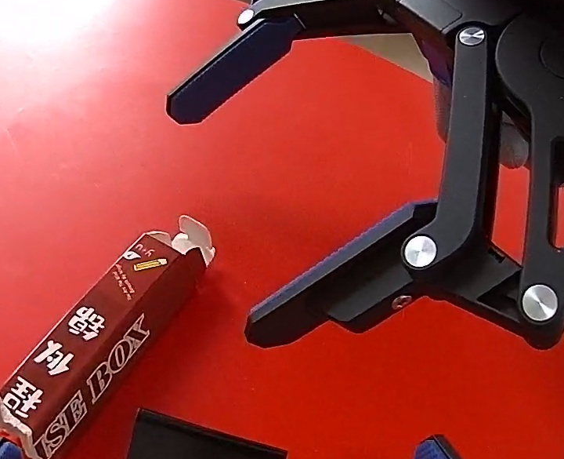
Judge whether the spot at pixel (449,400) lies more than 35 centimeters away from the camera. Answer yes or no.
No.
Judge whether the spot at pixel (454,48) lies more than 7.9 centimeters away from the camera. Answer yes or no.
Yes.
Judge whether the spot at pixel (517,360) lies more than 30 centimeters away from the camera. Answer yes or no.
No.
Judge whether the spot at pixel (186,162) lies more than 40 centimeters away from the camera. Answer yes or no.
No.
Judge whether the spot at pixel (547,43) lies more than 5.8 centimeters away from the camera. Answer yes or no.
Yes.
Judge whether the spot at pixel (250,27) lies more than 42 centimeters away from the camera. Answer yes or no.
No.
